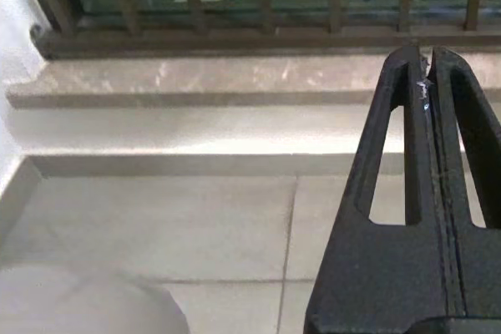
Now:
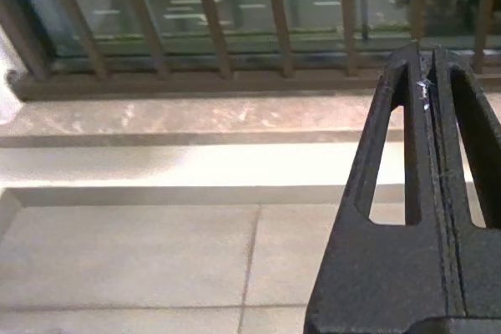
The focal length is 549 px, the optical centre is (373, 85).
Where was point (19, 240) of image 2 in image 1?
[41, 211]
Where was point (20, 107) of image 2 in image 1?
[45, 65]
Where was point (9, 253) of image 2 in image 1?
[31, 224]
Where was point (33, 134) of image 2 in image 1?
[59, 93]
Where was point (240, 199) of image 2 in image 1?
[276, 169]
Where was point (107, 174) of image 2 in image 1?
[135, 141]
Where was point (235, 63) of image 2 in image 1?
[277, 18]
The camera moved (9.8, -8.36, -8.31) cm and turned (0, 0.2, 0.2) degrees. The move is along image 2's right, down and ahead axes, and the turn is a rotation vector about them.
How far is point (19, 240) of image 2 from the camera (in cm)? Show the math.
In image 1: (41, 211)
Lens distortion: small
Corrected for the turn = (41, 211) rotated by (0, -0.2, -0.2) degrees = (39, 212)
Shift in y = 212 - 240 = -28 px
Pixels from centre = 212 - 85 = 127 px
Depth = (focal length * move down - pixels from centre * move ahead) / shift = (549 * (-8.36) - 127 * (-8.31)) / (-28) = (-4589.64 - (-1055.37)) / (-28) = -3534.27 / (-28) = 126.2 cm
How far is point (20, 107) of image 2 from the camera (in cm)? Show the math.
In image 1: (45, 65)
Lens distortion: small
Corrected for the turn = (45, 65) rotated by (0, -0.2, -0.2) degrees = (42, 66)
Shift in y = 66 - 107 = -41 px
Pixels from centre = 66 - 85 = -19 px
Depth = (focal length * move down - pixels from centre * move ahead) / shift = (549 * (-8.36) - (-19) * (-8.31)) / (-41) = (-4589.64 - 157.89) / (-41) = -4747.53 / (-41) = 115.8 cm
